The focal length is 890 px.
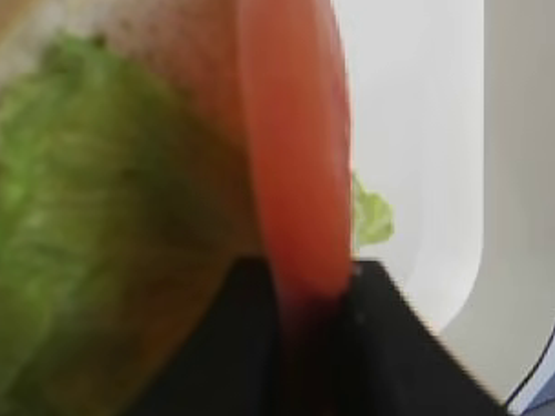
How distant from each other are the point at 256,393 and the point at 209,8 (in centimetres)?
6.2

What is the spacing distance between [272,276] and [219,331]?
11mm

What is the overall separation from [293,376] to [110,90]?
0.042 metres

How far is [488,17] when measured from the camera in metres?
0.234

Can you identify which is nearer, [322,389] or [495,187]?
[322,389]

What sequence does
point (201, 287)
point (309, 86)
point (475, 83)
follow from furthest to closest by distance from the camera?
point (475, 83) → point (201, 287) → point (309, 86)

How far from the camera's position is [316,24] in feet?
0.345

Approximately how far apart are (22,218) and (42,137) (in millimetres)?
10

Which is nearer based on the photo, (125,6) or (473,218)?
(125,6)

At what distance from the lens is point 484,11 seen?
0.767 ft

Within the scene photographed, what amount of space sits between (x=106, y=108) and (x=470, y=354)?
16.7cm

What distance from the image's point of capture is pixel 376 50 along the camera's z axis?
0.199 metres

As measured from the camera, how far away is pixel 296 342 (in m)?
0.108

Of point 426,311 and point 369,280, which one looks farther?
point 426,311

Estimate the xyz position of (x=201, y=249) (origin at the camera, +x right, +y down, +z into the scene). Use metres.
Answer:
(-0.010, 0.005, 0.120)

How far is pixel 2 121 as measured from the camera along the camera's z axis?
0.360ft

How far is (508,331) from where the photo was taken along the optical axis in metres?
0.257

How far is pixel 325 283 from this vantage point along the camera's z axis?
4.15 inches

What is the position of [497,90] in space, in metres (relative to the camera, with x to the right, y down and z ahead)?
(0.060, -0.032, 0.242)

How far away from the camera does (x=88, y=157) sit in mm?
112

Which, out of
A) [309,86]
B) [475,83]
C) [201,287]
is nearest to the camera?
[309,86]

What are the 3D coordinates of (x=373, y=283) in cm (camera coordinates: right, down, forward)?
(1.2, 0.9, 10.9)
